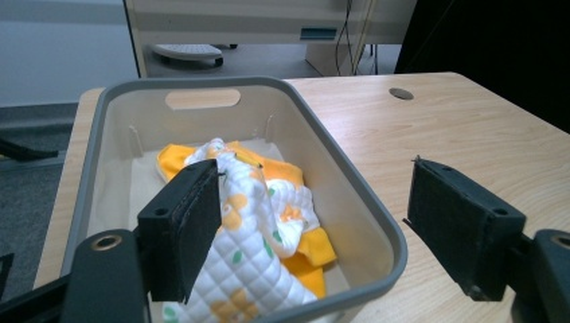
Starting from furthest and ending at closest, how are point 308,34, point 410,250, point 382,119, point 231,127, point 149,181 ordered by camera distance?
point 308,34 > point 382,119 > point 231,127 > point 149,181 > point 410,250

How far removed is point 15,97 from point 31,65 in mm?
171

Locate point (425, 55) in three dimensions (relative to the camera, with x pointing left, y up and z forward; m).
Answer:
(-0.667, 0.504, 1.381)

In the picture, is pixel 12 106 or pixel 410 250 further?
pixel 12 106

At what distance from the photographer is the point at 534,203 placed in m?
0.373

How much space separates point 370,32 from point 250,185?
1.667m

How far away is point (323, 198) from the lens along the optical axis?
274 mm

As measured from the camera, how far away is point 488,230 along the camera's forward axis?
0.221ft

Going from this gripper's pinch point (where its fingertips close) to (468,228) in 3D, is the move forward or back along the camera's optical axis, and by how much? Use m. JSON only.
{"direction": "back", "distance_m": 0.041}

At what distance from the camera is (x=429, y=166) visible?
91mm

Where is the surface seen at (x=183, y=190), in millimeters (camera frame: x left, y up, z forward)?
(27, -8, 78)

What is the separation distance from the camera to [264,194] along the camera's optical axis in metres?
0.205

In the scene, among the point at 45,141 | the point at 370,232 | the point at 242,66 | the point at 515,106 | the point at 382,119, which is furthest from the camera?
the point at 242,66

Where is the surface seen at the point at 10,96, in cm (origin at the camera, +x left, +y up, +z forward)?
(114.7, 27.3, 120.8)

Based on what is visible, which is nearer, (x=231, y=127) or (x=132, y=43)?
(x=231, y=127)

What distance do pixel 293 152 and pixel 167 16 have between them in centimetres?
121.7

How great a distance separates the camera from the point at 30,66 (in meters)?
1.168

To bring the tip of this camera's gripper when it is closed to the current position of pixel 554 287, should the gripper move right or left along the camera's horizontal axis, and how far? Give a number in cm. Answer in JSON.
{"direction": "right", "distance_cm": 3.9}

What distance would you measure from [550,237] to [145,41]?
4.930ft

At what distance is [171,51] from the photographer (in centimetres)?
174.1

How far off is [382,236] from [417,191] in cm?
11.9

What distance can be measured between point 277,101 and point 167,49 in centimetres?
167.9

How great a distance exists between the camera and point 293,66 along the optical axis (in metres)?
2.042

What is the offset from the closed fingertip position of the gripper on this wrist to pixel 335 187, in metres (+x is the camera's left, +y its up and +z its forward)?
(-0.034, -0.015, 0.143)

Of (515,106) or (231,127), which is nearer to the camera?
(231,127)

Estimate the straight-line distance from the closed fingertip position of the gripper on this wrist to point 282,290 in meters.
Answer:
0.093

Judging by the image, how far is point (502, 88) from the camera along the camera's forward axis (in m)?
1.112
